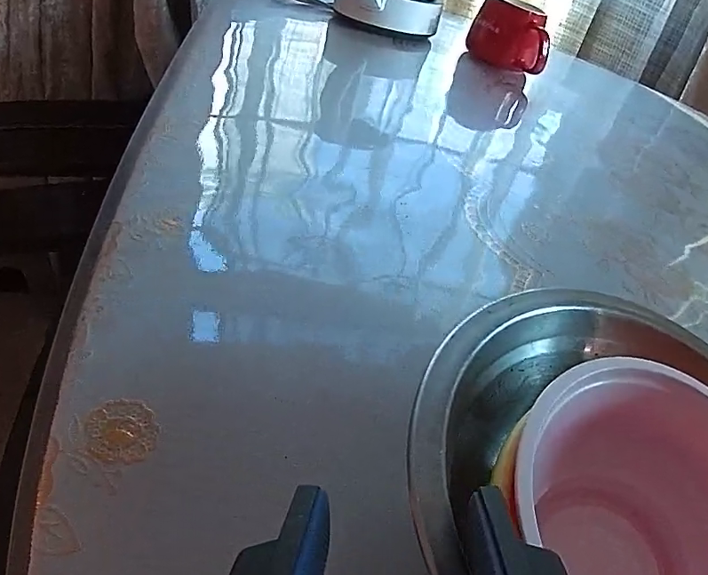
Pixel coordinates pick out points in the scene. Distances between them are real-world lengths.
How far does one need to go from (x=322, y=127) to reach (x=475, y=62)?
1.089ft

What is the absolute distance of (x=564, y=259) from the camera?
322mm

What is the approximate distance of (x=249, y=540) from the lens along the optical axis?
15.7cm

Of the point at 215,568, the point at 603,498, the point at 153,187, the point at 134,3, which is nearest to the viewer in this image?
the point at 215,568

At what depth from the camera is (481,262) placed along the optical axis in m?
0.297

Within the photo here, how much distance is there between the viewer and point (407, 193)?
0.333 metres

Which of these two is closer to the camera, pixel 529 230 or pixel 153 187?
pixel 153 187

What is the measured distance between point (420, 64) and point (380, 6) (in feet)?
0.312

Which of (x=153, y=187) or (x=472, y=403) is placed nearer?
(x=472, y=403)

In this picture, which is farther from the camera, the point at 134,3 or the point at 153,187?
the point at 134,3

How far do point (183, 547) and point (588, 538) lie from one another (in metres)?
0.137

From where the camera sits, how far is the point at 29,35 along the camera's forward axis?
91.5 centimetres

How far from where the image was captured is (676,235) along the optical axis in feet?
1.330

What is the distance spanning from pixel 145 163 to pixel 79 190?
0.682 metres

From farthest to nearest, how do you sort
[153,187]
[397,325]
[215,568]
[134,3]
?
[134,3] > [153,187] > [397,325] > [215,568]

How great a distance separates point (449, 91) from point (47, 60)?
0.936 metres

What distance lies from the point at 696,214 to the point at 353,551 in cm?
48.3

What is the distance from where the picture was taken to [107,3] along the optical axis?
905mm

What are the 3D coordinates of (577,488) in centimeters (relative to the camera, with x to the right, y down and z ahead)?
(7.7, 6.8, 16.7)

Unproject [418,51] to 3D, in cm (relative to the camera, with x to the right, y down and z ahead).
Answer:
(6.9, -27.3, 58.3)

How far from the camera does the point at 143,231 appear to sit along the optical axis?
0.836 ft

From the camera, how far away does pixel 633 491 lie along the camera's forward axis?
0.168 m

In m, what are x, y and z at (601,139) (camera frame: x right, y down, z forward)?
(0.262, -0.166, 0.531)
